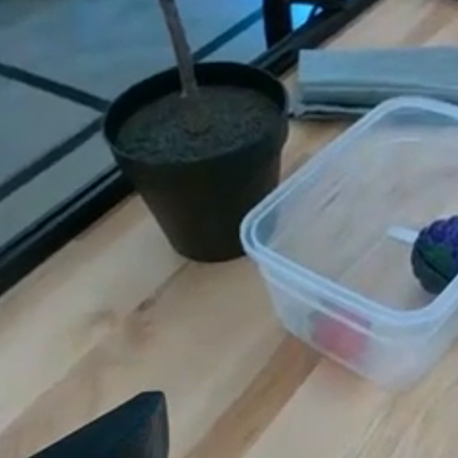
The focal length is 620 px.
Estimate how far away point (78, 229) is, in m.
0.474
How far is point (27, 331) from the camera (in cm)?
41.3
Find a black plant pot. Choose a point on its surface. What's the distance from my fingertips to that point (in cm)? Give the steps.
Where the fingertips would meet: pixel (333, 415), depth ≈ 11.0 cm
Black plant pot: pixel (200, 194), depth ≈ 37.7 cm
Forward = object depth − fingertip depth = 37.7 − 11.0 = 26.7 cm
Right of the fingertips ≈ -5.6 cm
Down from the fingertips ≈ -8.8 cm
Straight-line distance = √(forward² + right² + down²) = √(26.7² + (-5.6)² + (-8.8)²) = 28.7 cm
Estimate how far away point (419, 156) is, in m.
0.497
